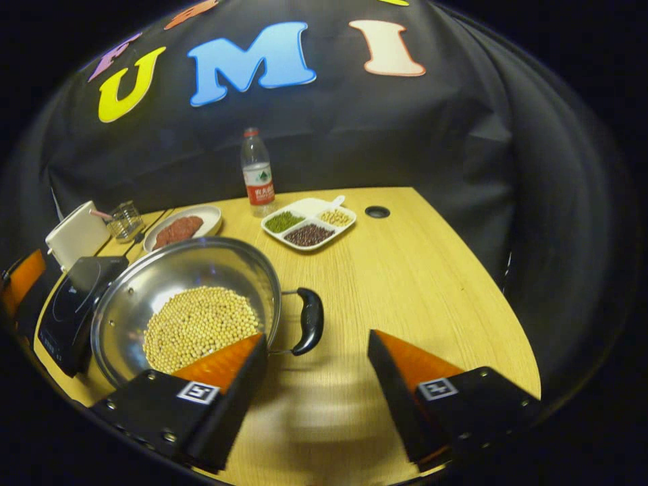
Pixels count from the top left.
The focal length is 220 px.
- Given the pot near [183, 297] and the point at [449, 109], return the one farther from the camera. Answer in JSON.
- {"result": "point at [449, 109]"}
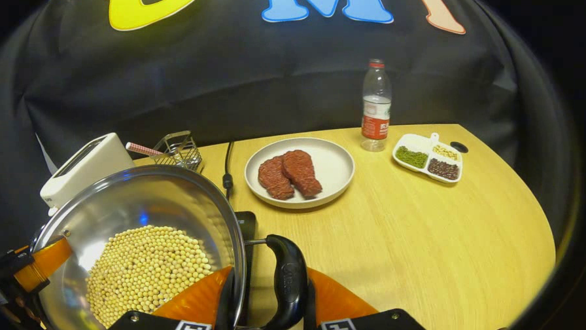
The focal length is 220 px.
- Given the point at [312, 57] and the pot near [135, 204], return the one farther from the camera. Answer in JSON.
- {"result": "point at [312, 57]"}
